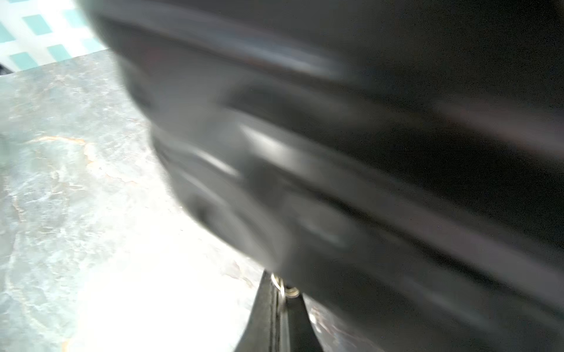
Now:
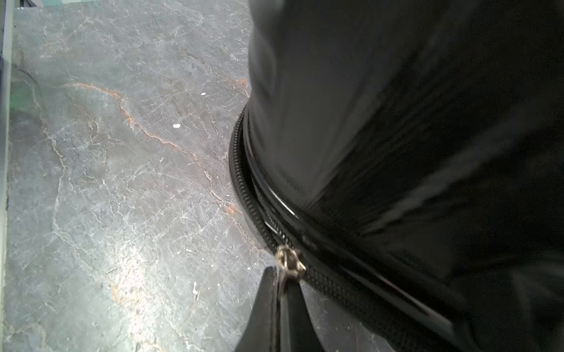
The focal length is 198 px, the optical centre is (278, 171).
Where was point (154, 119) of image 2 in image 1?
[117, 160]
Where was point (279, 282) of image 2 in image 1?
on the gripper
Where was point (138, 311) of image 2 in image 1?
out of view
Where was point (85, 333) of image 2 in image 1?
out of view
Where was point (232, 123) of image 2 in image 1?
hidden
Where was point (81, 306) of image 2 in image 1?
out of view
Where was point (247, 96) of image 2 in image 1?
hidden
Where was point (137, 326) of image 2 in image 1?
out of view
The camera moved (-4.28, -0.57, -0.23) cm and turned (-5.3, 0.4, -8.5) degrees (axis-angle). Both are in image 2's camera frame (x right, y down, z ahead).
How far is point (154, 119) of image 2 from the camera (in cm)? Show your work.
Same point in image 1: (117, 160)
Lens distortion: small
Without the rotation = (117, 160) rotated by (5.3, -0.4, 8.5) degrees = (117, 117)
Shift in x = 117 - 154 = -37 px
Pixels from centre = 117 - 278 = -161 px
Depth = (focal length * move right - pixels from centre * move ahead) / shift = (198 * (-4.28) - (-161) * (-0.23)) / (-37) = (-847.44 - 37.03) / (-37) = -884.47 / (-37) = 23.9 cm
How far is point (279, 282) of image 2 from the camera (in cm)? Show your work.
Same point in image 1: it moves with the camera, so can't triangulate
Estimated depth: about 8.3 cm
